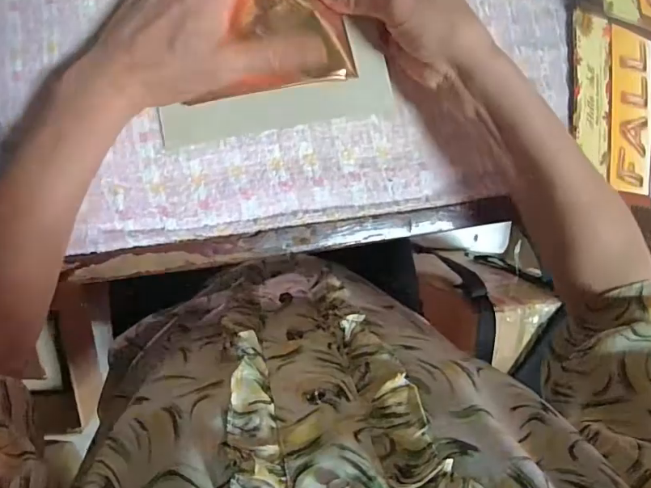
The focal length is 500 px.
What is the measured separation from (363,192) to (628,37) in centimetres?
34.3

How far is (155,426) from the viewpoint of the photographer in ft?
0.77

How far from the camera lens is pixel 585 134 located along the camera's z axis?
425mm

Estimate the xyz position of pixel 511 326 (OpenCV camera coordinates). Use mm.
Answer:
(257, 113, 648)

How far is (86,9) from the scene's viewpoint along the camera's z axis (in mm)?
299

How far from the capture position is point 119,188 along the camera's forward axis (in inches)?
12.76

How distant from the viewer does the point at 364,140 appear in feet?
1.23

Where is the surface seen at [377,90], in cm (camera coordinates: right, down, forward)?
(4.0, -11.0, 34.7)

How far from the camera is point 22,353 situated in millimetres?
276

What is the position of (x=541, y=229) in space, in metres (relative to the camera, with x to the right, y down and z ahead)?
(0.159, -0.010, 0.342)

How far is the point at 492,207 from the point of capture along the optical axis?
1.323ft

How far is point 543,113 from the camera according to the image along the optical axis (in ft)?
1.01

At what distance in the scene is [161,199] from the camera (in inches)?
13.12
